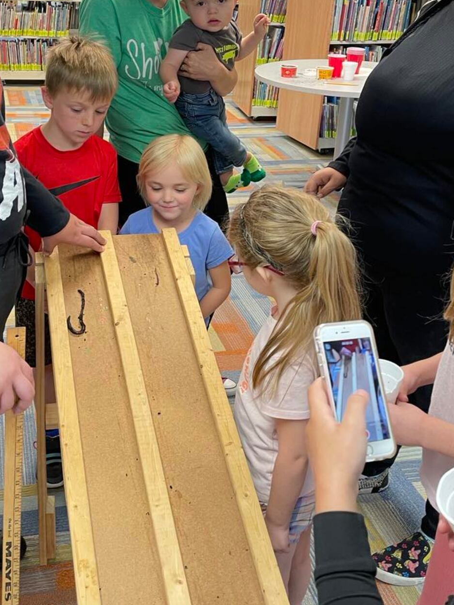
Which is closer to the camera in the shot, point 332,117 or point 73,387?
point 73,387

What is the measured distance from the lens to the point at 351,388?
1083 mm

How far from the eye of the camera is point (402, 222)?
1918 millimetres

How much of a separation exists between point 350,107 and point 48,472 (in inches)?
137

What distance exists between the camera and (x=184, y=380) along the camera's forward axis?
1.52 m

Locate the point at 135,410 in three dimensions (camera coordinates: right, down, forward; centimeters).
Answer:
(-18, 21, 141)

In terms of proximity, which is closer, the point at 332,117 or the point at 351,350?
the point at 351,350

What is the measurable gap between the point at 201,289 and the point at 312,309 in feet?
2.91

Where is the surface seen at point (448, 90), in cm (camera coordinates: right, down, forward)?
(55, -52, 173)

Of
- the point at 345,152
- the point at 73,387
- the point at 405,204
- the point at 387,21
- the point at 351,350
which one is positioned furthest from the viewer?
the point at 387,21

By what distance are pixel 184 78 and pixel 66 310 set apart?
46.8 inches

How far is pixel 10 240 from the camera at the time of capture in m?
1.35

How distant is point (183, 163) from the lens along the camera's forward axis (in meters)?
2.13

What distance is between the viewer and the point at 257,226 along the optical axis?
4.93 feet

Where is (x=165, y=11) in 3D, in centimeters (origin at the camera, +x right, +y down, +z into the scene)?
(-20, -97, 226)

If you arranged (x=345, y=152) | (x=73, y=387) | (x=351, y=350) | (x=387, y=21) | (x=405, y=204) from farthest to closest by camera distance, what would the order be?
(x=387, y=21)
(x=345, y=152)
(x=405, y=204)
(x=73, y=387)
(x=351, y=350)

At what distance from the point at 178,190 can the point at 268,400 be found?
0.89 metres

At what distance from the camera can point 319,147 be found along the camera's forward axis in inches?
240

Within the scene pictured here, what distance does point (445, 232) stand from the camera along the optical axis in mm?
1857

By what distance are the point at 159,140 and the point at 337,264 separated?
0.90 meters

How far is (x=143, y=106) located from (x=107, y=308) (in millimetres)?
946

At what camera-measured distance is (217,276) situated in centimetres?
232

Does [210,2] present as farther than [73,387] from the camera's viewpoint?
Yes
